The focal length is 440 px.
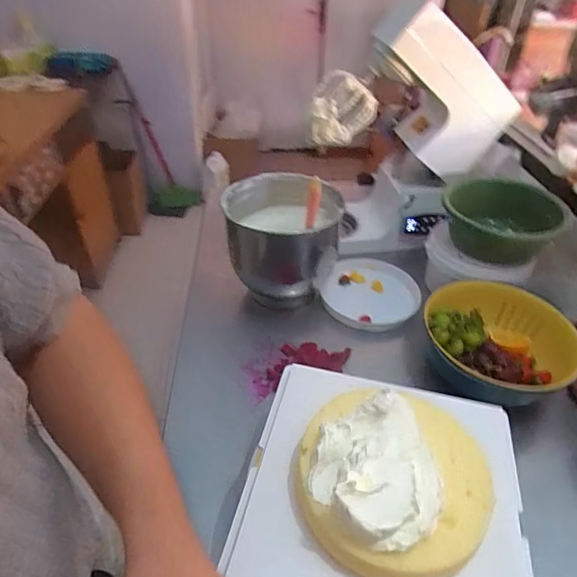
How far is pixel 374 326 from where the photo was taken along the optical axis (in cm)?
85.5

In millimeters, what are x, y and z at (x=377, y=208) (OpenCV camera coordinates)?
(217, -194, 1060)

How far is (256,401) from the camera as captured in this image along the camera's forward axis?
713 millimetres

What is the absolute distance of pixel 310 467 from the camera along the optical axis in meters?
0.429

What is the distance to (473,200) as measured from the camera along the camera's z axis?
3.063 ft

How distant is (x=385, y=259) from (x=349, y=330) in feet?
0.712

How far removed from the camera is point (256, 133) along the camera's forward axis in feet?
7.407

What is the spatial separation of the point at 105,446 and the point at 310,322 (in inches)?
23.87

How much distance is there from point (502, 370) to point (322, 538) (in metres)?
0.441

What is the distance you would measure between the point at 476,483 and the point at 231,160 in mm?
2007

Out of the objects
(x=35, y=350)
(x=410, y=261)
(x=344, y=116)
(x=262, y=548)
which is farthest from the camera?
(x=410, y=261)

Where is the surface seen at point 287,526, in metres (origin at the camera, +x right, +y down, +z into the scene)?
(-0.001, 0.280, 0.514)

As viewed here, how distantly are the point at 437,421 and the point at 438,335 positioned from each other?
0.266 meters

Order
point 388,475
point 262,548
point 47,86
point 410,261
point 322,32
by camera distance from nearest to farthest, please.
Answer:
point 388,475 < point 262,548 < point 410,261 < point 322,32 < point 47,86

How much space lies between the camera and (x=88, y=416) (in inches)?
13.00

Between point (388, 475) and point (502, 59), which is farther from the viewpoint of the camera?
point (502, 59)

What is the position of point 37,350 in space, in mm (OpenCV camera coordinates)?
(-191, 47, 332)

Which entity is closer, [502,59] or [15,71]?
[502,59]

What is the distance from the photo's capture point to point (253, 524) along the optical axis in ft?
1.737

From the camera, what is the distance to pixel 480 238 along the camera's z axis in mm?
823

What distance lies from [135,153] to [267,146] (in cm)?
77.8

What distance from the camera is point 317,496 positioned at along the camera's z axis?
416mm

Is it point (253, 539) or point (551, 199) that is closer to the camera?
point (253, 539)
